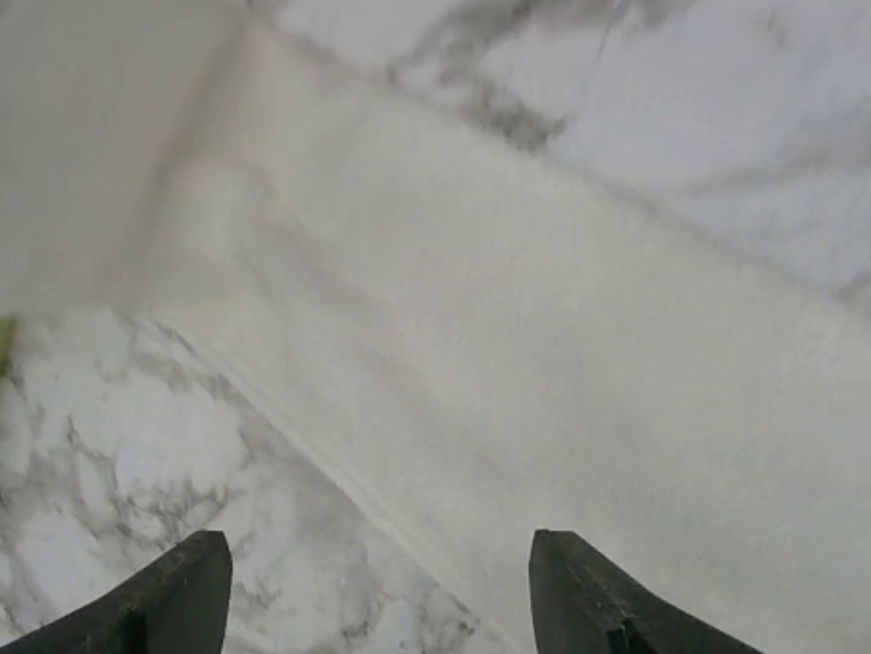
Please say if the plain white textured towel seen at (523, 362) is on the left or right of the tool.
right
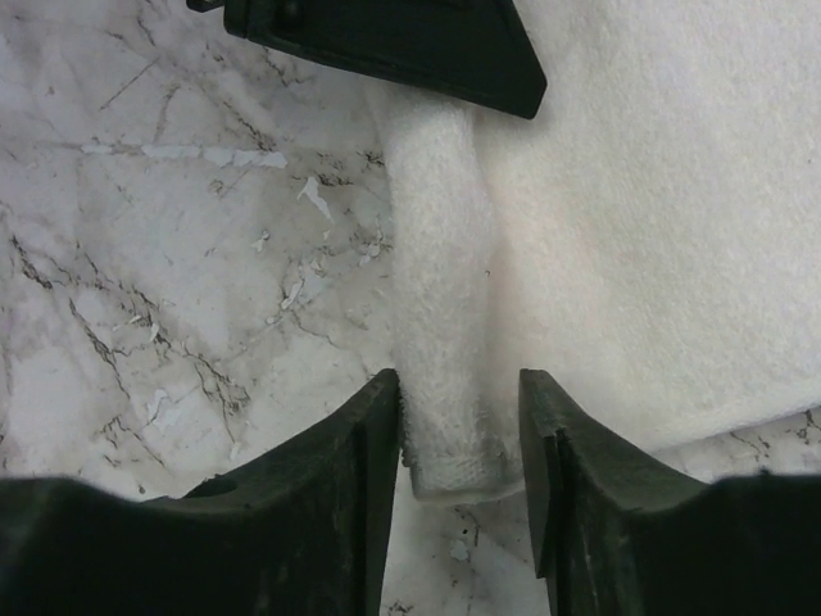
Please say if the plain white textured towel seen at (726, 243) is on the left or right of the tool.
right
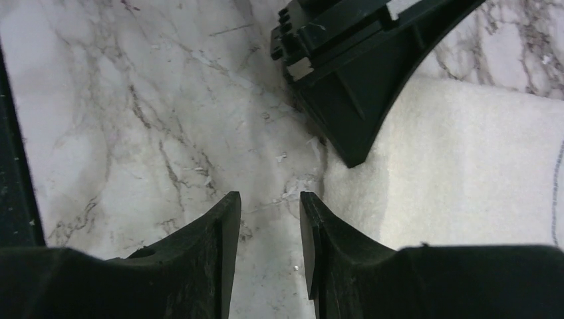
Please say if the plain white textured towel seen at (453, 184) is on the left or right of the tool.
right
